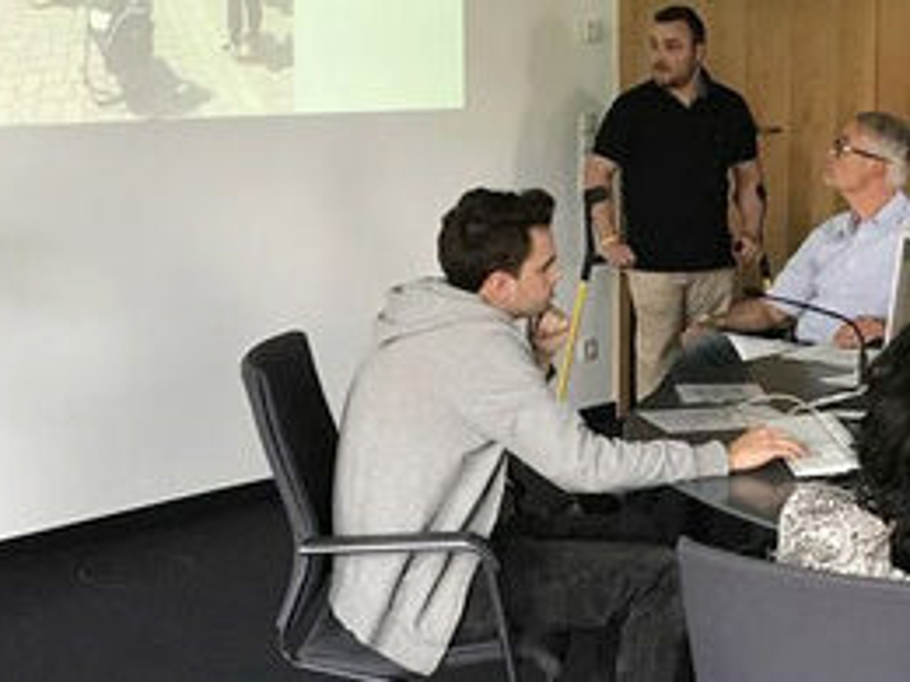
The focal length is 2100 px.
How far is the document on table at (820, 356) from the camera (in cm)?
431.6
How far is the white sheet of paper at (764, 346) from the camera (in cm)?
438.3
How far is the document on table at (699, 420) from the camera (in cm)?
365.6
